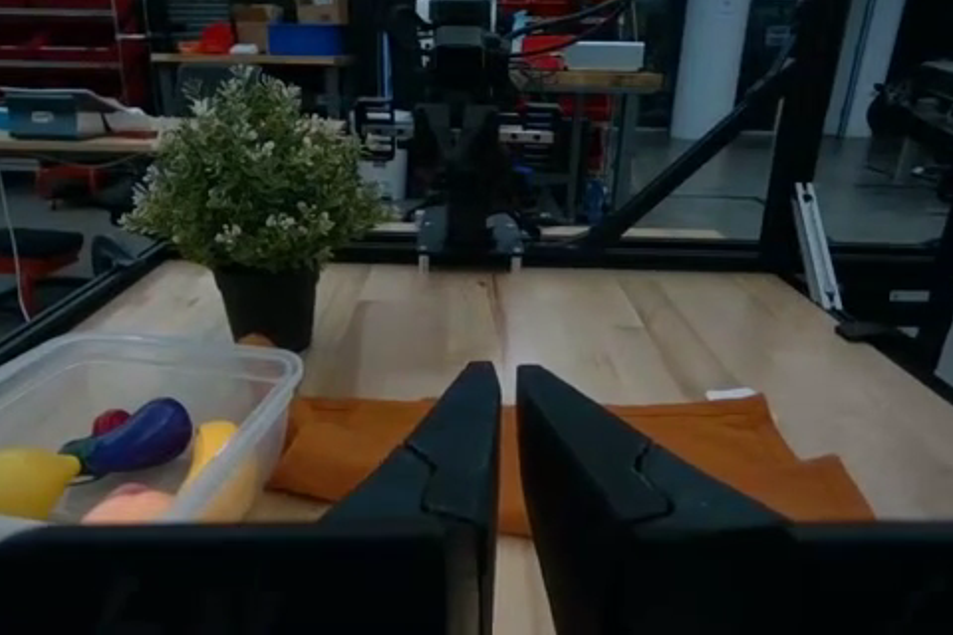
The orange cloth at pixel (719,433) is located 14.4 inches from the end effector's fingertips.
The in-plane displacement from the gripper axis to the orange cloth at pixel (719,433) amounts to 6.6 inches to the right and 7.1 inches down.
